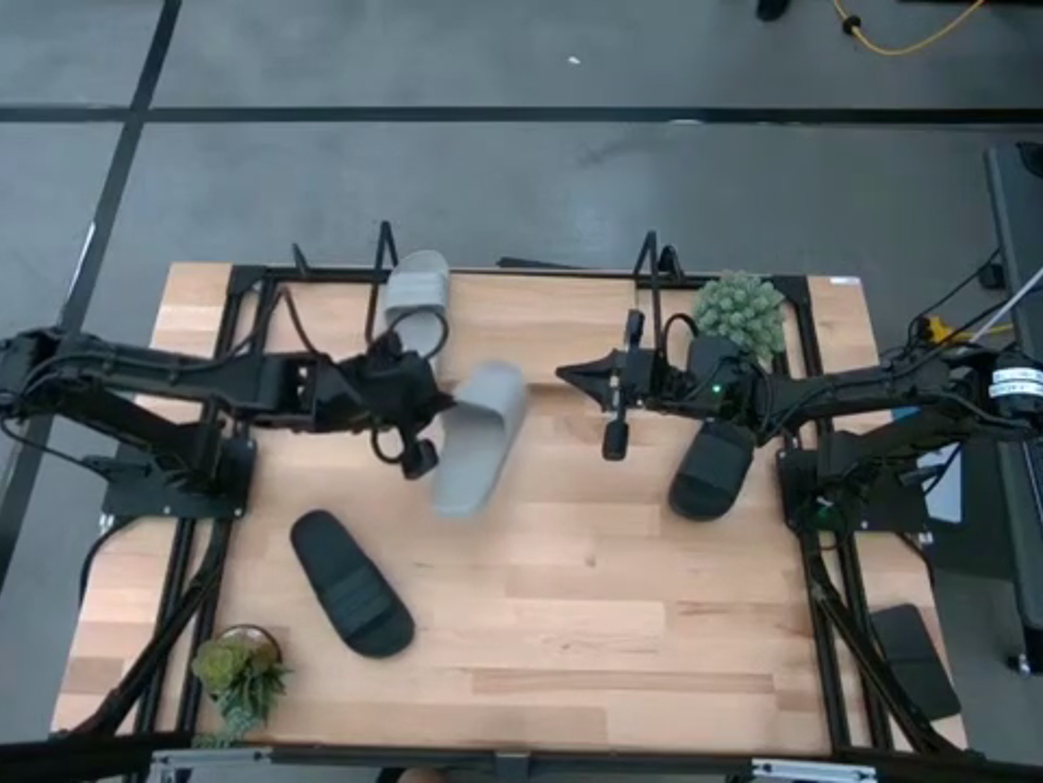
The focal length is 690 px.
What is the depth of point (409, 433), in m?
0.835
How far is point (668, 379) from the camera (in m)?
0.841
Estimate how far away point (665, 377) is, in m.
0.843
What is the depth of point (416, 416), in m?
0.829
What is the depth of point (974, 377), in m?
0.729
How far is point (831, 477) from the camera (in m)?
0.915
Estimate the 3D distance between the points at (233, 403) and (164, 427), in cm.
22.8
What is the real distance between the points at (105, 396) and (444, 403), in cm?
39.3
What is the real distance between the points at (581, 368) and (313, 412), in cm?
33.6
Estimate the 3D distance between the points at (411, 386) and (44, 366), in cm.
37.8
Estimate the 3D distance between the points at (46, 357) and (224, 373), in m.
0.187
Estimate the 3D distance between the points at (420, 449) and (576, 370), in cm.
22.3
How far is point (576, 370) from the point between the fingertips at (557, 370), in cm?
2.6
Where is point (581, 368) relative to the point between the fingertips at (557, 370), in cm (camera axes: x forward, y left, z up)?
-1.3, -2.9, 0.2
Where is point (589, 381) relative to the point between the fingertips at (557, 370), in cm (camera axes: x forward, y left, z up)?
-2.1, -3.9, -1.4
